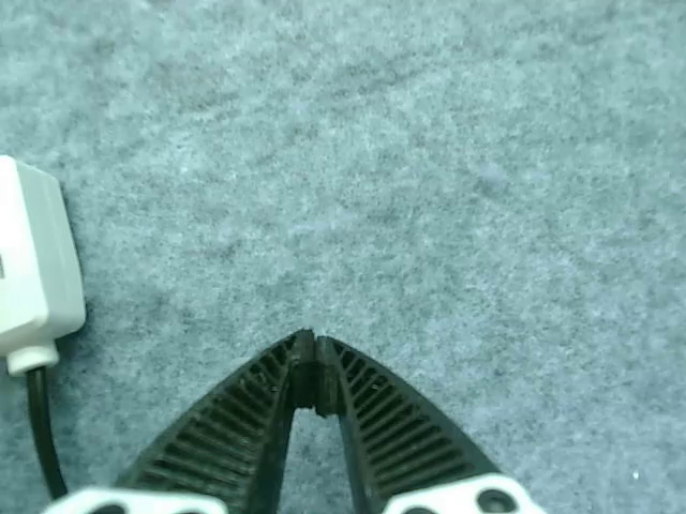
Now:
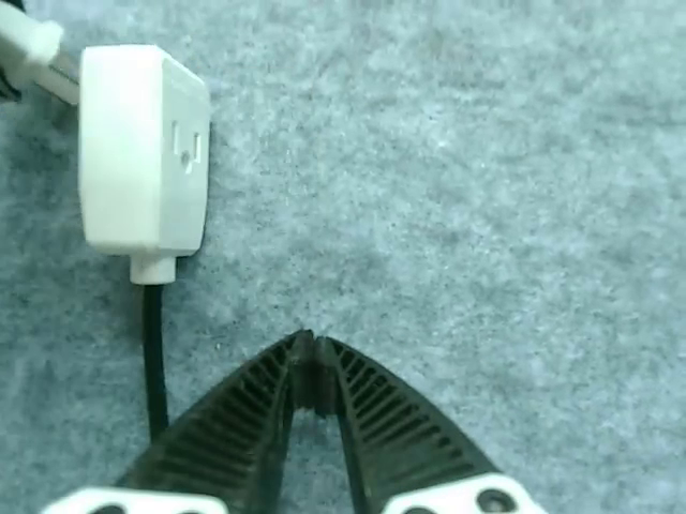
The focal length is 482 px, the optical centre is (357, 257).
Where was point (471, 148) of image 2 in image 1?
[222, 162]
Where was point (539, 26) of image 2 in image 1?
[255, 28]
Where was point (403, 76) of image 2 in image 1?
[144, 116]
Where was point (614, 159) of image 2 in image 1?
[355, 128]
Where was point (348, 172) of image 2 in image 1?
[115, 223]
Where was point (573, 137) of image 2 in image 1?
[313, 120]
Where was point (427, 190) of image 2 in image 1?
[193, 214]
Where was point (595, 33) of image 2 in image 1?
[307, 18]
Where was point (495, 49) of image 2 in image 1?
[220, 63]
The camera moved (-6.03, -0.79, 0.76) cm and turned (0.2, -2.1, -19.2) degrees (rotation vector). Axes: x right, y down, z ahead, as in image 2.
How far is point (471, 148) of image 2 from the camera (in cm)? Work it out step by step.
Match in image 1: (222, 162)
Lens distortion: small
Corrected for the turn = (222, 162) rotated by (-0.2, 2.1, 19.2) degrees = (279, 129)
Parallax in x = 279 - 471 = -192 px
Pixels from centre = 279 - 357 = -78 px
Depth = (focal length * move right - pixels from centre * move ahead) / parallax = (482 * (-6.03) - (-78) * 0.76) / (-192) = (-2906.46 - (-59.28)) / (-192) = -2847.18 / (-192) = 14.8 cm
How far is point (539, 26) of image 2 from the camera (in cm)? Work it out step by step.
Match in image 1: (255, 28)
Lens distortion: small
Corrected for the turn = (255, 28) rotated by (-0.2, 2.1, 19.2) degrees = (353, 13)
Parallax in x = 353 - 539 = -186 px
Pixels from centre = 353 - 357 = -4 px
Depth = (focal length * move right - pixels from centre * move ahead) / parallax = (482 * (-6.03) - (-4) * 0.76) / (-186) = (-2906.46 - (-3.04)) / (-186) = -2903.42 / (-186) = 15.6 cm
